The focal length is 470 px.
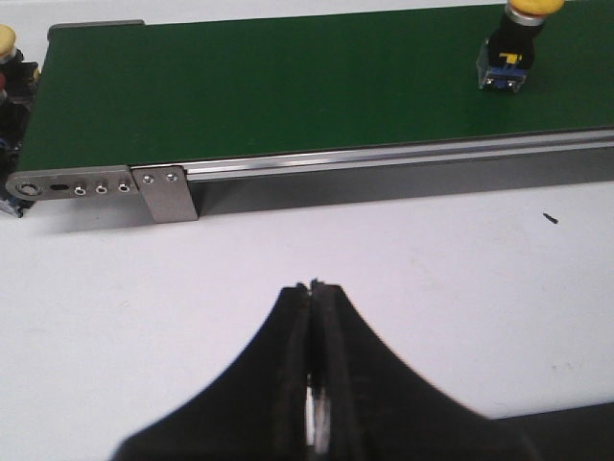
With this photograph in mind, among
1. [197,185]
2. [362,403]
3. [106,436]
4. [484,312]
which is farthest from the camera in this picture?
[197,185]

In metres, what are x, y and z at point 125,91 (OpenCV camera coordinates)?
(-0.136, -0.088, 0.353)

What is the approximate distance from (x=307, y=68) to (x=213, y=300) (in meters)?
0.192

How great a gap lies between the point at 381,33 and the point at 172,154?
20.4 cm

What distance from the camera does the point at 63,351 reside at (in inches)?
12.47

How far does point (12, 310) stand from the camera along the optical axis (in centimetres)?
33.0

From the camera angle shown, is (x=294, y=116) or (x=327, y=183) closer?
(x=294, y=116)

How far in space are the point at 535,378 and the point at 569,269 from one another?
94 millimetres

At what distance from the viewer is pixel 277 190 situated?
0.393 m

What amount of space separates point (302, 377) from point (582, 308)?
32.7cm

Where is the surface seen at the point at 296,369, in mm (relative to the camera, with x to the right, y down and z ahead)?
(-2, 28, 83)

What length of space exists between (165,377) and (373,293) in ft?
0.506

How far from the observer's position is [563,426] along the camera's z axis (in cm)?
29.8

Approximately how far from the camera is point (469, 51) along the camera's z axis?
1.270 feet

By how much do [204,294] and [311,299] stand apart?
0.242 metres

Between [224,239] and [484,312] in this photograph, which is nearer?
[484,312]

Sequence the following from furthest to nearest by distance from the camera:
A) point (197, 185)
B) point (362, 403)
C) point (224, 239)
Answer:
point (197, 185) > point (224, 239) > point (362, 403)

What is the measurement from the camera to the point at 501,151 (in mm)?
347

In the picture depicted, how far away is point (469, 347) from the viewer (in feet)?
1.073

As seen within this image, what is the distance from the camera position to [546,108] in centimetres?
35.5

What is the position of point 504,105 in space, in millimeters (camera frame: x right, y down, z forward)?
(147, -78, 355)

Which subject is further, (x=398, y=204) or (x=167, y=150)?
(x=398, y=204)

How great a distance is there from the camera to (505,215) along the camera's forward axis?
0.388 metres
